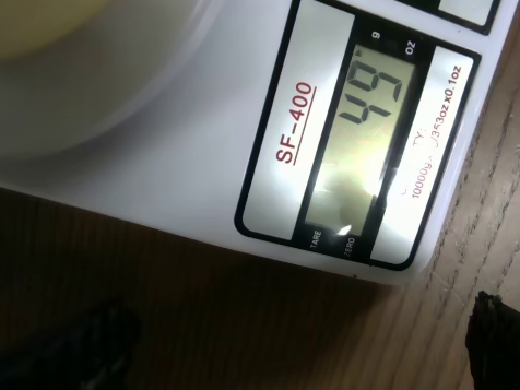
tool-frame planar gripper move to the pale-yellow bowl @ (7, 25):
0.062 m left, 0.072 m up
the white scale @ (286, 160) left/right from fingers:
0.005 m left
the display @ (378, 78) vertical displacement from gripper boresight, wrist camera:
0.058 m up
side shift to align with the display @ (378, 78):
0.021 m right
